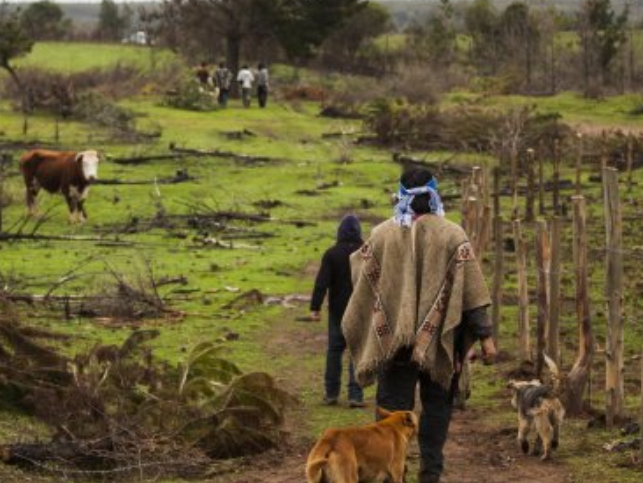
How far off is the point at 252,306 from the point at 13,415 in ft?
22.4

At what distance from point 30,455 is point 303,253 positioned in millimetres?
13034

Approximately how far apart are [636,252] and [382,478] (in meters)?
13.9

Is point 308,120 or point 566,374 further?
point 308,120

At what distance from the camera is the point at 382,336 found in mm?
8551

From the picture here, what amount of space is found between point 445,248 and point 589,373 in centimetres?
340

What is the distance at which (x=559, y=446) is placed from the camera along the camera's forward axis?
10.1m

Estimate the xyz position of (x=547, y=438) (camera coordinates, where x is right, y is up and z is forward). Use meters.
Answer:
(1.56, -1.36, 9.63)

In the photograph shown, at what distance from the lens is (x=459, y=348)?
868cm

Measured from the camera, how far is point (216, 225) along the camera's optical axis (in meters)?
25.1

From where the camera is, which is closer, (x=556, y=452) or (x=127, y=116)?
(x=556, y=452)

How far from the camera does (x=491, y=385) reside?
13276mm

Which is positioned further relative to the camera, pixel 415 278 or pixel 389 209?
pixel 389 209

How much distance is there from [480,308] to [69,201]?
60.4 feet

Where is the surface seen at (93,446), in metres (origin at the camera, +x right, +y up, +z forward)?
(-1.63, -1.47, 10.06)

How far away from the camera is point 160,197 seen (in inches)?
1074

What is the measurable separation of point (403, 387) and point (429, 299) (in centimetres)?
62

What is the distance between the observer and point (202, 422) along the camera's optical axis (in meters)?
10.7

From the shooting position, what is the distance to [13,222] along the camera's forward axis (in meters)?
25.8

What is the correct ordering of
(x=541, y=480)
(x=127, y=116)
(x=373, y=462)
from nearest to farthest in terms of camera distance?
(x=373, y=462), (x=541, y=480), (x=127, y=116)

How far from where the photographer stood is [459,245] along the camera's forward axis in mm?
8395

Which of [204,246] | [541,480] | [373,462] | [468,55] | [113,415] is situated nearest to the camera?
[373,462]

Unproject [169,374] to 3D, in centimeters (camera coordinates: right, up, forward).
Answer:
(-133, -117, 1225)
